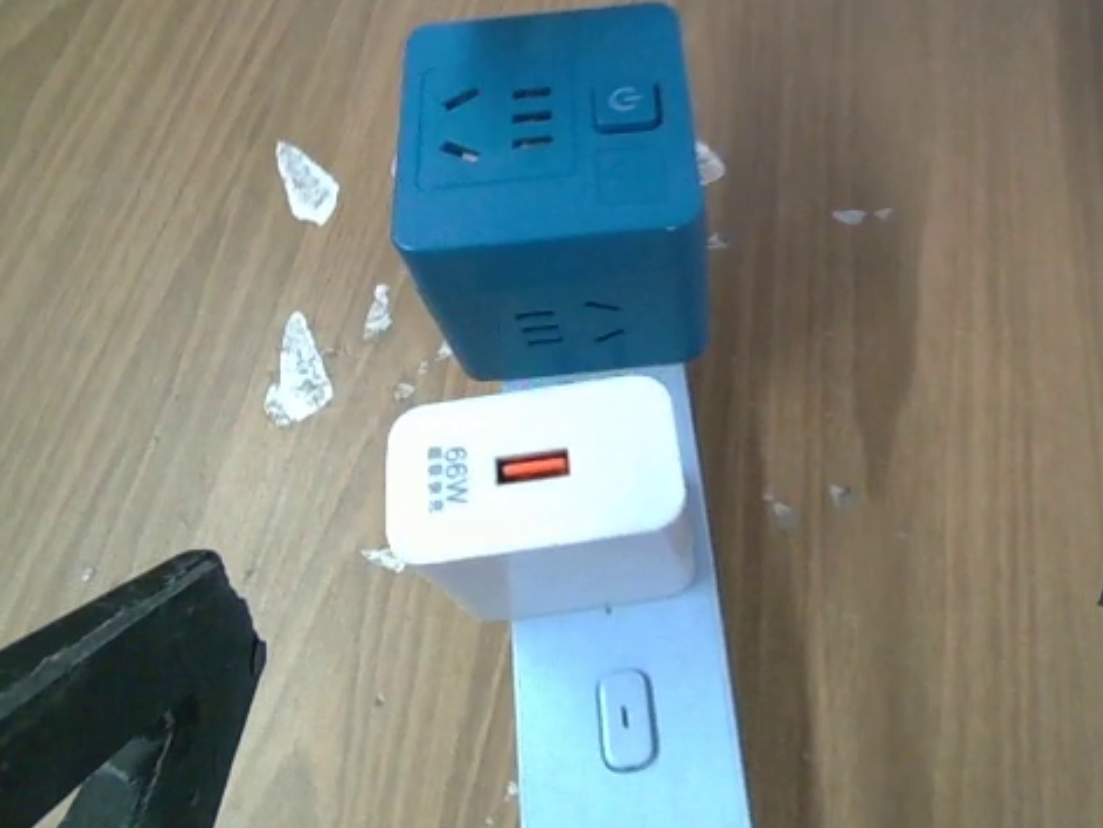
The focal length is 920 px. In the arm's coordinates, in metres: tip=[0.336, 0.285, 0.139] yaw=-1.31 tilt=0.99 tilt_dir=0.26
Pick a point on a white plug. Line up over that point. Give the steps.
White plug: pixel (538, 499)
Going straight down, the gripper lands at: (681, 703)
Gap right in the picture ≈ -0.023 m
Gap up in the picture ≈ 0.027 m
Picture right, in the arm's axes = (cos(yaw), sin(yaw)) = (cos(-1.31), sin(-1.31)) = (0.258, -0.966)
Picture up, in the arm's axes = (-sin(yaw), cos(yaw)) = (0.966, 0.258)
Move = gap right × picture right + gap up × picture up = -0.023 × (0.258, -0.966) + 0.027 × (0.966, 0.258) = (0.020, 0.029) m
New position = tip + move = (0.336, 0.285) + (0.020, 0.029) = (0.356, 0.314) m
Distance to move = √(0.020² + 0.029²) = 0.035 m
Lined up already (within 0.02 m)? 0.035 ≥ 0.02, so no
